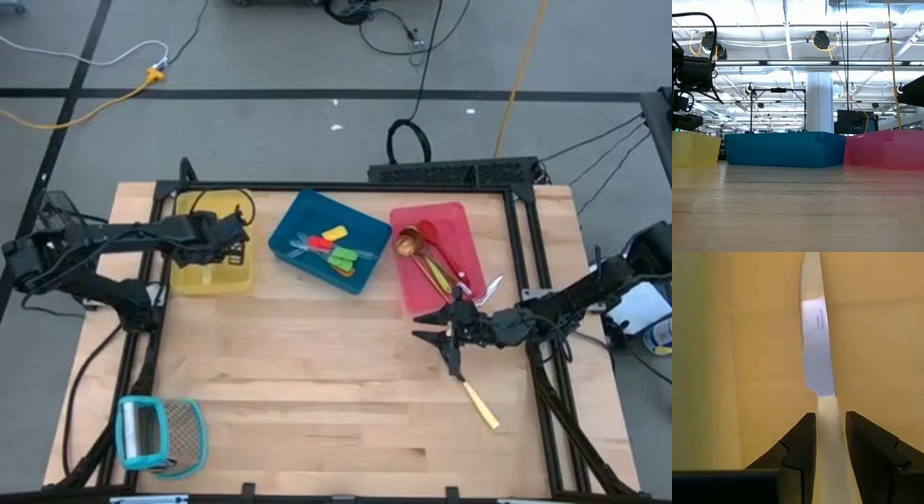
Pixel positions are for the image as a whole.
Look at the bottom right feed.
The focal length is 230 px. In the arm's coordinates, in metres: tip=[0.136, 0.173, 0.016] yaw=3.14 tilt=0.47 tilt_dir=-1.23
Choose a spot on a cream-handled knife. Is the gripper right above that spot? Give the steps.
Cream-handled knife: at (818, 350)
Where the gripper would land: (833, 415)
Error right in the picture ≈ -0.006 m
Error up in the picture ≈ 0.037 m
Picture right, in the arm's axes = (cos(yaw), sin(yaw)) = (cos(3.14), sin(3.14)) = (-1.000, 0.002)
Picture up, in the arm's axes = (-sin(yaw), cos(yaw)) = (-0.002, -1.000)
Move = error right × picture right + error up × picture up = -0.006 × (-1.000, 0.002) + 0.037 × (-0.002, -1.000) = (0.006, -0.037) m
Target = tip + move = (0.136, 0.173) + (0.006, -0.037) = (0.142, 0.136) m
Length of the move = √(0.006² + (-0.037)²) = 0.037 m
Lined up (within 0.02 m)? 0.037 ≥ 0.02, so no
